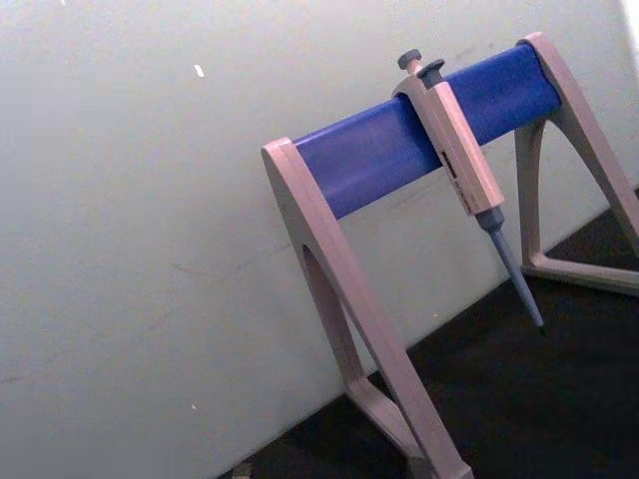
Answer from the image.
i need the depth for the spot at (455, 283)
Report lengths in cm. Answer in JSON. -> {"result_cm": 49.9}
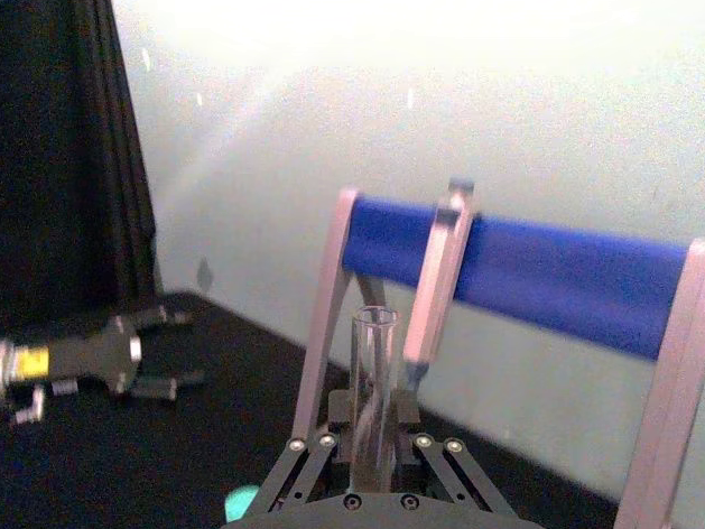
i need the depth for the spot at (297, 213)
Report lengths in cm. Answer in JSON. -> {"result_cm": 64.8}
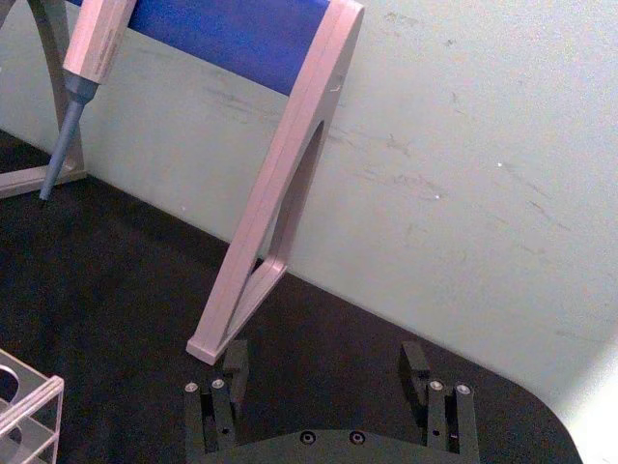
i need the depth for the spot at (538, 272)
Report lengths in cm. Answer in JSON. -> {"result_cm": 38.4}
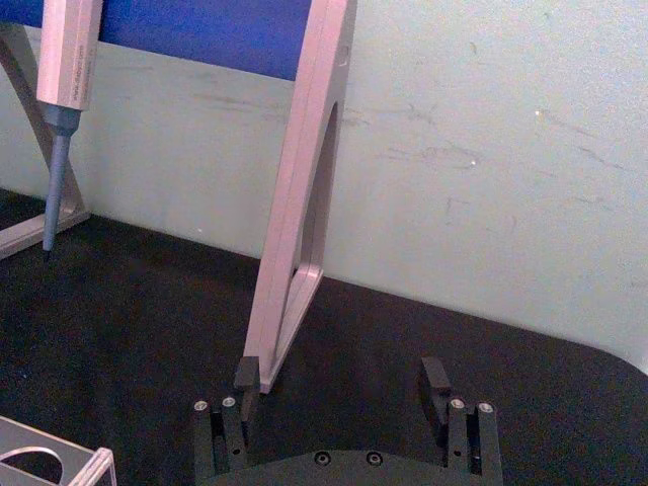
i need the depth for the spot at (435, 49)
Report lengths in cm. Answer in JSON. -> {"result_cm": 33.2}
